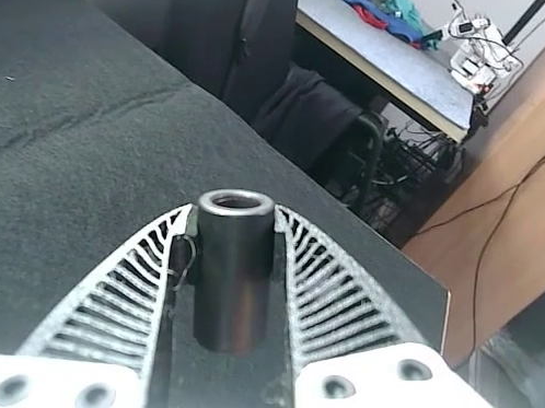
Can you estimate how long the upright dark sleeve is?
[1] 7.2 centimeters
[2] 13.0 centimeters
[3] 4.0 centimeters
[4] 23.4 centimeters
[3]

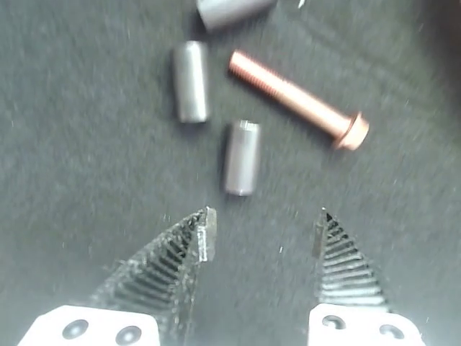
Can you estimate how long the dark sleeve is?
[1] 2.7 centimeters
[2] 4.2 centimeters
[2]

